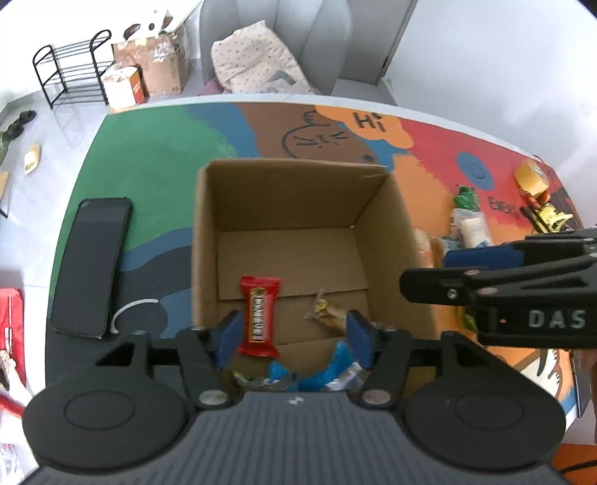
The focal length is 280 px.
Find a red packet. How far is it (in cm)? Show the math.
Position in the image: (260, 292)
Edges: (258, 356), (260, 277)
Size in pixels = √((260 - 258)² + (356 - 277)²) = 79 px
Actual size ≈ 6.9 cm
Distance from the camera = focal length × actual size / size in pixels = 280 × 6.9 / 79 = 24.5 cm
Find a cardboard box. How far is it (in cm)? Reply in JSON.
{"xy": [160, 58], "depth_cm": 114.3}
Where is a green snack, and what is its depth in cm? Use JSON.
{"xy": [467, 199], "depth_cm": 33.4}
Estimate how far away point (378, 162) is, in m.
0.368
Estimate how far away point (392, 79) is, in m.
1.630
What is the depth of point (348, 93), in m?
1.681
